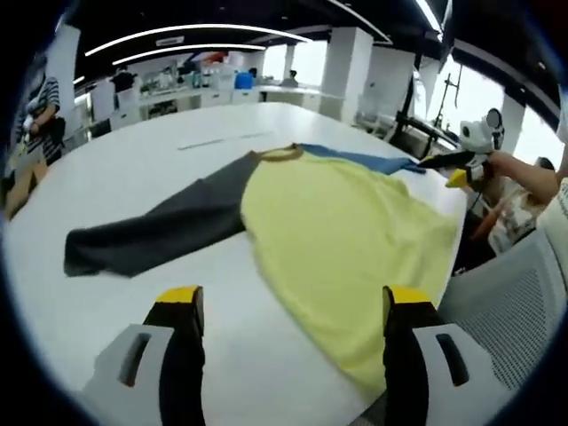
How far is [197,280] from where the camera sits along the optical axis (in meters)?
0.163

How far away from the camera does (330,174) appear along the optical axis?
0.368 meters

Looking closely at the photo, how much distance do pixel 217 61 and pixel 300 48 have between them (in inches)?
102.72

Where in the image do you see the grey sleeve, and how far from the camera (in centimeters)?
(151, 232), 18.5 centimeters

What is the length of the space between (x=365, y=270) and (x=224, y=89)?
2.600m

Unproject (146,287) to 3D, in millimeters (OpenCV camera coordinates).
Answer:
(-151, 82, 140)

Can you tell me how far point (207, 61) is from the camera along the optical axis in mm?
4036

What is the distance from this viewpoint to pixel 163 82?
355.3 cm

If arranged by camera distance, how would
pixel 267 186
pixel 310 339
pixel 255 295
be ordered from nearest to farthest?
1. pixel 310 339
2. pixel 255 295
3. pixel 267 186

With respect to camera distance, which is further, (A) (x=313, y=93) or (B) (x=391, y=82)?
(B) (x=391, y=82)

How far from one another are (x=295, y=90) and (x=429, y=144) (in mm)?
2172

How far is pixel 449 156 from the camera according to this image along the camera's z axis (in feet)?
0.958

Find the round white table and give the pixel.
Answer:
(106,178)

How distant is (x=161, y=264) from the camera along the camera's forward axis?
0.166m

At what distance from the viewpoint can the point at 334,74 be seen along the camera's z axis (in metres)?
3.480

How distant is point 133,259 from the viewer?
0.507ft

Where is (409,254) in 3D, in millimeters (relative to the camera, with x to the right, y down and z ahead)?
(163, 63, 220)

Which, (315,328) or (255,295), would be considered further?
(255,295)

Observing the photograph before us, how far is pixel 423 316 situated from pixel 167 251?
238 mm
